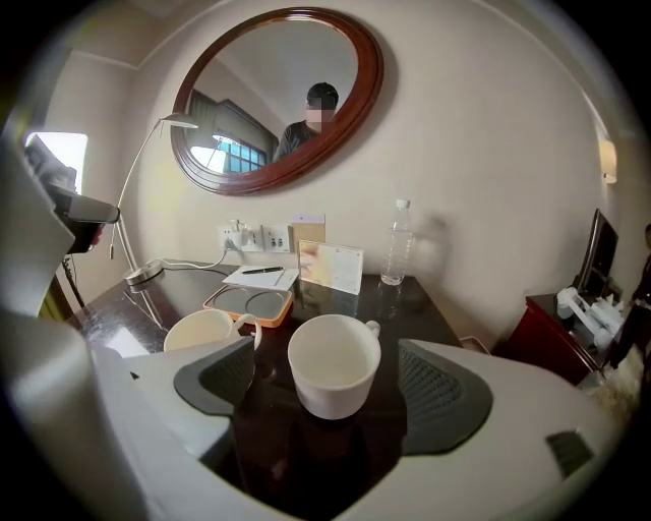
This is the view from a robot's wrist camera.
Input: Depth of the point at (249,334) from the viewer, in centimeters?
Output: The camera is separated from the point at (249,334) by 24.0 cm.
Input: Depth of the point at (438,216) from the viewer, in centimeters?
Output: The camera is separated from the point at (438,216) by 37.3 cm.
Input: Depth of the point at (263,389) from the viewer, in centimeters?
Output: The camera is separated from the point at (263,389) by 15.6 cm.
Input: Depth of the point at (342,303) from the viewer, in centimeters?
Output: The camera is separated from the point at (342,303) by 33.0 cm.
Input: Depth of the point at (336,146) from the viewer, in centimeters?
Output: The camera is separated from the point at (336,146) by 33.1 cm.
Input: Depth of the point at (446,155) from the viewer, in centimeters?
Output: The camera is separated from the point at (446,155) by 30.9 cm.
